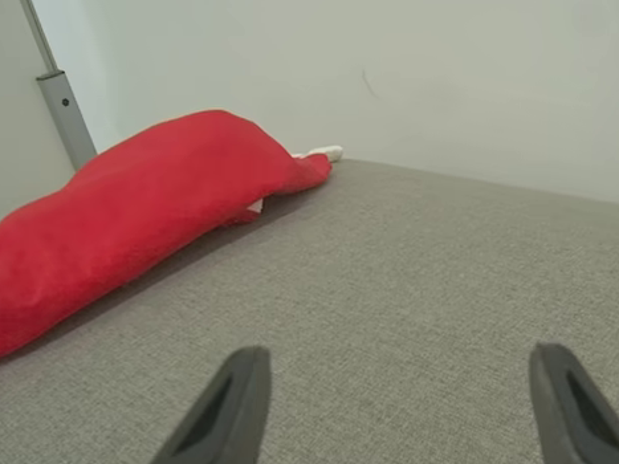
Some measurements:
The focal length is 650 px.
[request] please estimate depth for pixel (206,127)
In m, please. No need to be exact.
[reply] 0.45 meters
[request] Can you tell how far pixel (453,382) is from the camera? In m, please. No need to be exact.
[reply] 0.25 meters
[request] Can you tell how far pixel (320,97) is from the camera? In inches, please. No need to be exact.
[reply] 30 inches
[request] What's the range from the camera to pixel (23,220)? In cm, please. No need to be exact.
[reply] 40 centimeters
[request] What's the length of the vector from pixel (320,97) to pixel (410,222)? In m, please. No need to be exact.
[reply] 0.39 meters
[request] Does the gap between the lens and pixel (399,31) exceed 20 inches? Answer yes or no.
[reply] yes
